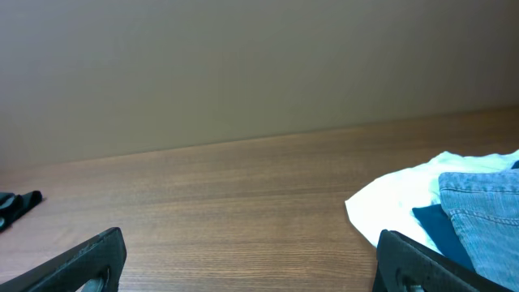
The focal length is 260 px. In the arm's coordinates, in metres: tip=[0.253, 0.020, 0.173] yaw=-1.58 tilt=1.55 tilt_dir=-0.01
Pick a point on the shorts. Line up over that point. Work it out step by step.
Shorts: pixel (486, 212)
Where the gripper would land: below the picture
Offset right in the picture ≈ 0.225 m
Offset up in the picture ≈ 0.156 m
Picture right, in the arm's axes = (cos(yaw), sin(yaw)) = (cos(-1.58), sin(-1.58)) = (-0.009, -1.000)
Picture up, in the arm's axes = (-sin(yaw), cos(yaw)) = (1.000, -0.009)
Move = offset right × picture right + offset up × picture up = 0.225 × (-0.009, -1.000) + 0.156 × (1.000, -0.009) = (0.154, -0.226) m
Goal = tip + move = (0.253, 0.020) + (0.154, -0.226) = (0.407, -0.206) m
Length of the move = √(0.154² + (-0.226)²) = 0.273 m
Lined up already (within 0.02 m)? 0.273 ≥ 0.02, so no
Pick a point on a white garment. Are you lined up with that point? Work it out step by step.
White garment: pixel (389, 206)
Where the gripper would land: below the picture
Offset right in the picture ≈ 0.141 m
Offset up in the picture ≈ 0.201 m
Picture right, in the arm's axes = (cos(yaw), sin(yaw)) = (cos(-1.58), sin(-1.58)) = (-0.009, -1.000)
Picture up, in the arm's axes = (-sin(yaw), cos(yaw)) = (1.000, -0.009)
Move = offset right × picture right + offset up × picture up = 0.141 × (-0.009, -1.000) + 0.201 × (1.000, -0.009) = (0.200, -0.143) m
Goal = tip + move = (0.253, 0.020) + (0.200, -0.143) = (0.453, -0.123) m
Length of the move = √(0.200² + (-0.143)²) = 0.246 m
Lined up (within 0.02 m)? 0.246 ≥ 0.02, so no
